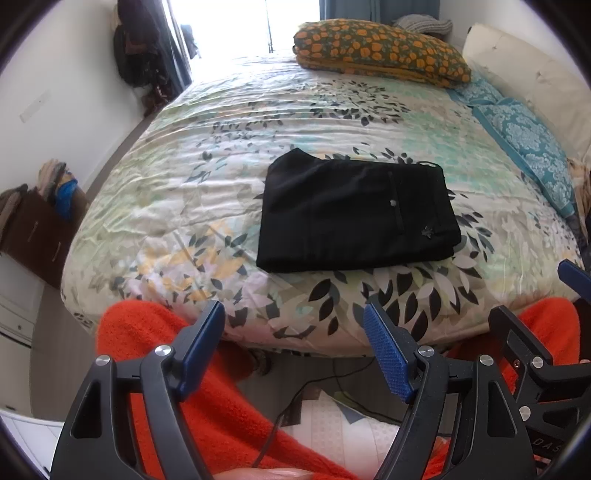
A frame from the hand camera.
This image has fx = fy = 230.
> From the camera's point of view, is the spot at pixel (185, 213) or the spot at pixel (150, 157) farther away?
spot at pixel (150, 157)
> What's the straight distance from the spot at pixel (185, 213) over to the spot at pixel (145, 256) in millimetres? No need to be exact. Just the number.
121
> How far from the camera would you say the spot at pixel (454, 168) is in millimetres? No need to be exact. Just the number.
475
> Which one's nearer, the spot at pixel (105, 165) or the spot at pixel (145, 256)?
spot at pixel (145, 256)
> Distance, the spot at pixel (150, 157) to the spot at pixel (105, 165) in millimetres? No need to be exact. Just the number.
1777
